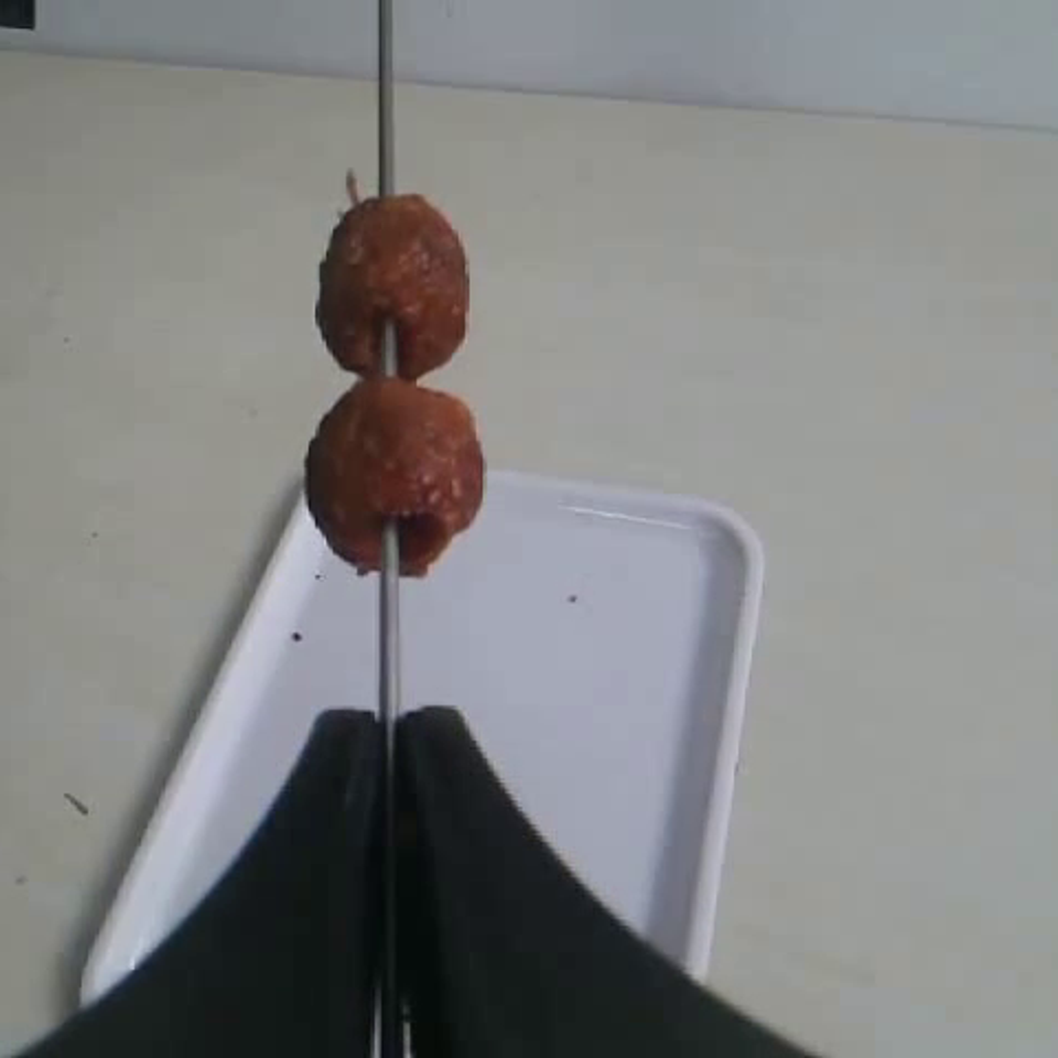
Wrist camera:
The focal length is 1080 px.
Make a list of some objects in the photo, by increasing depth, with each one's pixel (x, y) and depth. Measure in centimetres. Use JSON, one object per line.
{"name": "reddish-brown meatball", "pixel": [400, 450], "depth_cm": 11.4}
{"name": "reddish-brown meatball", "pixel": [397, 258], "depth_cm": 12.6}
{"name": "white plastic tray", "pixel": [594, 642], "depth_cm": 41.5}

